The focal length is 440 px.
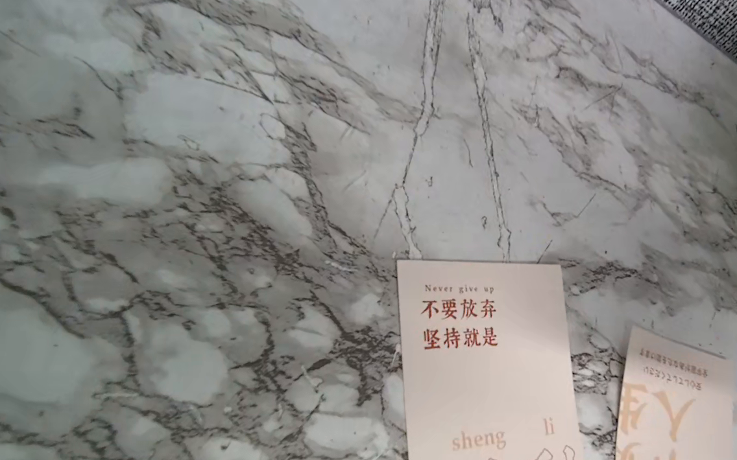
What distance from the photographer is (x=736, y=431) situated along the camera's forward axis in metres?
0.217

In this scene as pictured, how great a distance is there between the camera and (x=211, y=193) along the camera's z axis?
193 millimetres

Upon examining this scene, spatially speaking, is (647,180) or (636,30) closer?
(647,180)

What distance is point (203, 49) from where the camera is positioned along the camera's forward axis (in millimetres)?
213

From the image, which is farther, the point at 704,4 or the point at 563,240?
the point at 704,4

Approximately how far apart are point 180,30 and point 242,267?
9.8 cm

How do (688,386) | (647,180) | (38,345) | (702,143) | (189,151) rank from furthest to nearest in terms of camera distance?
(702,143)
(647,180)
(688,386)
(189,151)
(38,345)

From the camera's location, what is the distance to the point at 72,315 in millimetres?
168

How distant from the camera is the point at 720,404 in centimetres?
21.9

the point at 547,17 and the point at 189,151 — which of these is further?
the point at 547,17

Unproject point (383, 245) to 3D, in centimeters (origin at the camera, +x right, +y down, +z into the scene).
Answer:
(0.9, 0.8, 20.3)

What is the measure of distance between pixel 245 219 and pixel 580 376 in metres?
0.175

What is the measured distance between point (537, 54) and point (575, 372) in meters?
0.183

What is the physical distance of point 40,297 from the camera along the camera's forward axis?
0.549ft

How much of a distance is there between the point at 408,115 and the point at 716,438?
0.249 meters

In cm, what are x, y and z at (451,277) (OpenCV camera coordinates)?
(4.1, 2.2, 20.5)

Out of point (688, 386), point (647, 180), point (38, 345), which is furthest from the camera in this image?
point (647, 180)

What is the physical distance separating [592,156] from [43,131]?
260mm

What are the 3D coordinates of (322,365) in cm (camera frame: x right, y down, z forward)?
(-1.7, 5.2, 17.9)

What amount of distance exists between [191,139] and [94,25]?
52 mm

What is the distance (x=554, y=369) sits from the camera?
0.663 ft

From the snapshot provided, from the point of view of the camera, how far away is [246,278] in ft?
0.604

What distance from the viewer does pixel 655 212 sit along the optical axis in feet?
0.842
